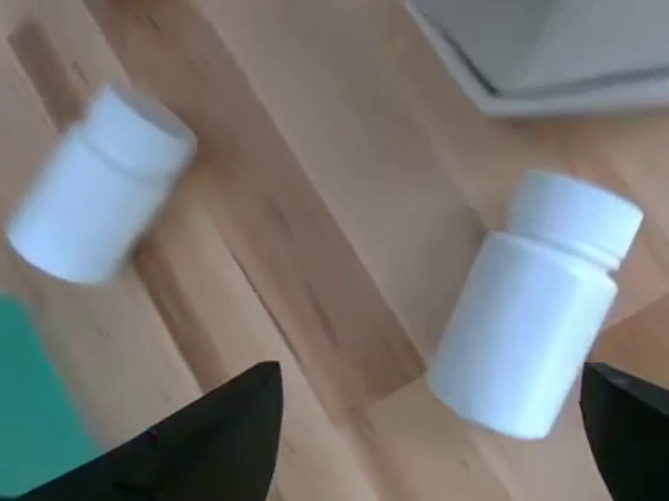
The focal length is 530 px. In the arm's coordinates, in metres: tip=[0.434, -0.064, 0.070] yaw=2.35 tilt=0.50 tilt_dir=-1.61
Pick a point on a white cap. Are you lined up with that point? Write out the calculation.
White cap: pixel (567, 211)
Going straight down, the gripper lands at: (478, 358)
Offset right in the image ≈ 0.022 m
Offset up in the image ≈ 0.040 m
Image right, in the arm's axes = (cos(yaw), sin(yaw)) = (cos(2.35), sin(2.35)) = (-0.703, 0.711)
Image up, in the arm's axes = (-sin(yaw), cos(yaw)) = (-0.711, -0.703)
Move = offset right × image right + offset up × image up = 0.022 × (-0.703, 0.711) + 0.040 × (-0.711, -0.703) = (-0.044, -0.012) m
Target = tip + move = (0.434, -0.064) + (-0.044, -0.012) = (0.390, -0.076) m
Length of the move = √((-0.044)² + (-0.012)²) = 0.046 m
Lined up (within 0.02 m)? 0.046 ≥ 0.02, so no
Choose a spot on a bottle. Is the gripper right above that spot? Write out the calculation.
Bottle: pixel (534, 304)
Going straight down, the gripper lands at: (478, 358)
Offset right in the image ≈ 0.015 m
Offset up in the image ≈ 0.015 m
Image right, in the arm's axes = (cos(yaw), sin(yaw)) = (cos(2.35), sin(2.35)) = (-0.703, 0.711)
Image up, in the arm's axes = (-sin(yaw), cos(yaw)) = (-0.711, -0.703)
Move = offset right × image right + offset up × image up = 0.015 × (-0.703, 0.711) + 0.015 × (-0.711, -0.703) = (-0.021, 0.000) m
Target = tip + move = (0.434, -0.064) + (-0.021, 0.000) = (0.413, -0.064) m
Length of the move = √((-0.021)² + 0.000²) = 0.021 m
Lined up (within 0.02 m)? 0.021 ≥ 0.02, so no
